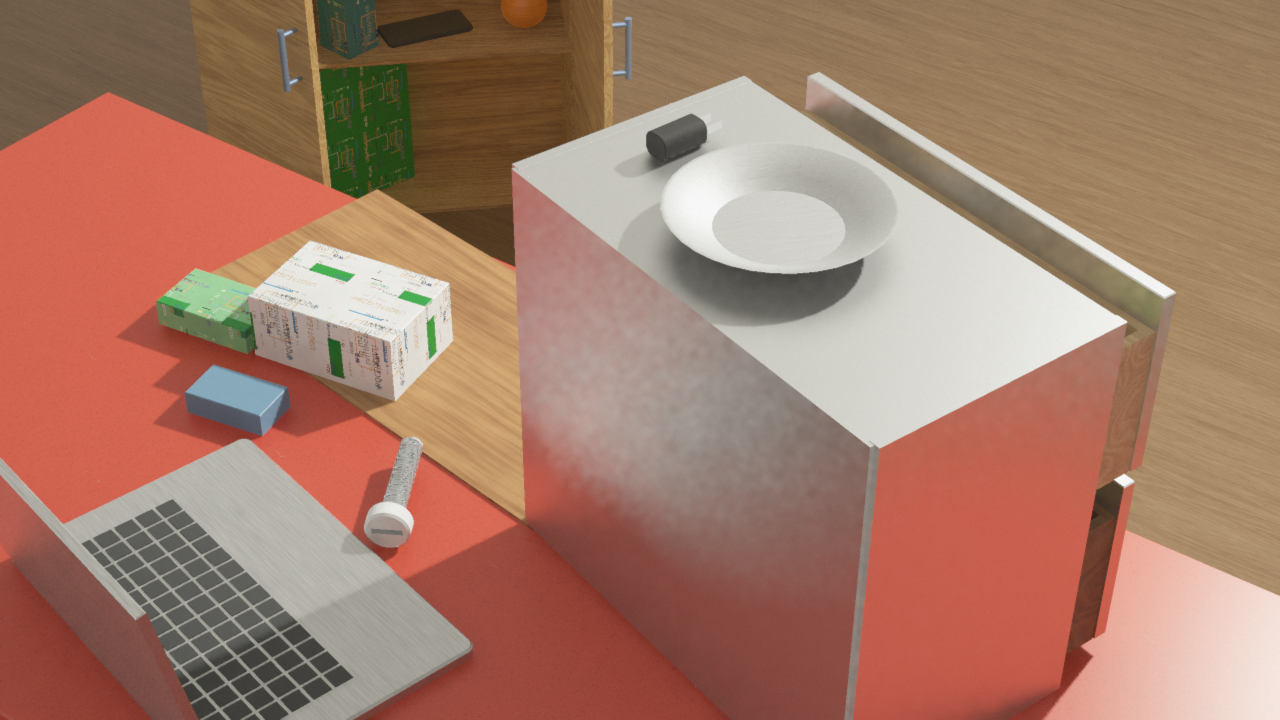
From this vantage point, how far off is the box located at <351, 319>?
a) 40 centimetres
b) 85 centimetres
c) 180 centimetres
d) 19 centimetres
c
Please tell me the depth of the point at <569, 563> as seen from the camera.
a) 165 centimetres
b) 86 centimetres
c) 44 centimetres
a
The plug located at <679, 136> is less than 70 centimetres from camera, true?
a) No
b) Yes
a
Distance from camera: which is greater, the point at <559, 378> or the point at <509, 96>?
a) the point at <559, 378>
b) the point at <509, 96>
b
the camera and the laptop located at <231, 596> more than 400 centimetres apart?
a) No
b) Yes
a
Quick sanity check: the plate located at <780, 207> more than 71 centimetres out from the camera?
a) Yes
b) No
a
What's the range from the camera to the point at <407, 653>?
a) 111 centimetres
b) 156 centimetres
b
